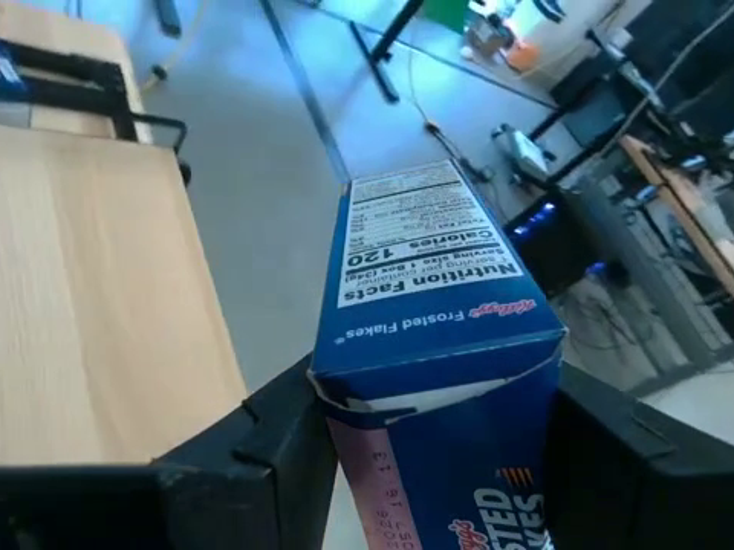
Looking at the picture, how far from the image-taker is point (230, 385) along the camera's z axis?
38.3cm

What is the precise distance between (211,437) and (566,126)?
4.585m

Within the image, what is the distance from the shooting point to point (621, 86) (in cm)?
304.2

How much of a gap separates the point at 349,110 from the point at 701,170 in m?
2.106

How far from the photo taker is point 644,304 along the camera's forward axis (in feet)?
9.531

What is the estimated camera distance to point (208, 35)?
8.048 feet

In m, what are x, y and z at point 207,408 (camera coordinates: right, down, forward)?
(-0.116, 0.098, 0.364)

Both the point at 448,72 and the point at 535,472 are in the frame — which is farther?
the point at 448,72

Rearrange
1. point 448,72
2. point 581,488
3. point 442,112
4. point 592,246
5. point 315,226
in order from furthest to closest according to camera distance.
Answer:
point 448,72 > point 442,112 > point 592,246 > point 315,226 > point 581,488

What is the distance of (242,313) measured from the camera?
1.666 meters

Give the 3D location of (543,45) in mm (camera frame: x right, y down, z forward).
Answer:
(1737, -2260, 4780)

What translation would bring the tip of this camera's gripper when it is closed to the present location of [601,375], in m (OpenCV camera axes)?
(1.291, 0.538, 2.591)

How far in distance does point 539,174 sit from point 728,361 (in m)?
1.723

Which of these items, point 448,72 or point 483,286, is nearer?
point 483,286

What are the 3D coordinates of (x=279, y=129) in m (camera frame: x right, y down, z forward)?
(-0.411, -0.687, 2.343)

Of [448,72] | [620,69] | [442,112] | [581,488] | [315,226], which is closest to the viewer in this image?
[581,488]

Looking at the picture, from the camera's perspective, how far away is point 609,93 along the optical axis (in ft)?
12.063

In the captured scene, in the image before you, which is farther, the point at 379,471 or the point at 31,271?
the point at 31,271

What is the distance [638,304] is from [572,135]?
5.867 feet

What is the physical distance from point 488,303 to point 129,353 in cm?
33.7

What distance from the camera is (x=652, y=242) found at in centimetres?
271.1

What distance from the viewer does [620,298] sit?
2.989 meters

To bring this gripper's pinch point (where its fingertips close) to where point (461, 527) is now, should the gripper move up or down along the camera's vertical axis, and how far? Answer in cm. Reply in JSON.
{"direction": "down", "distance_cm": 2.6}

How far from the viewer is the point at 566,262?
2.600 m

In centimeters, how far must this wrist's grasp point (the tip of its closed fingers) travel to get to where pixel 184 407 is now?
29.6

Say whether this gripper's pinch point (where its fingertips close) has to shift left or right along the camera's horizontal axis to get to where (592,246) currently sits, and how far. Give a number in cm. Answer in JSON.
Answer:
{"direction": "right", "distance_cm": 114.4}

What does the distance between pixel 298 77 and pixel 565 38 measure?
3253 mm
